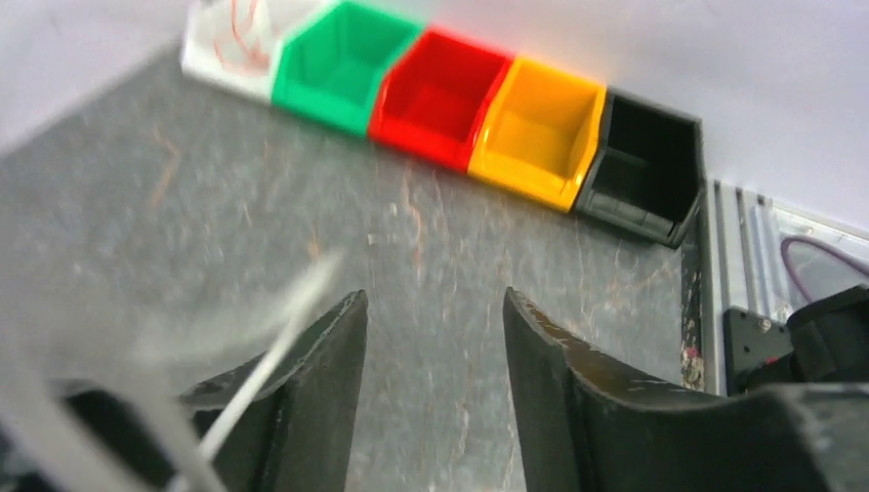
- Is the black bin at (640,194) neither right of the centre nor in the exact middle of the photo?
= no
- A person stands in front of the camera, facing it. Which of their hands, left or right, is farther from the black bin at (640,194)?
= right
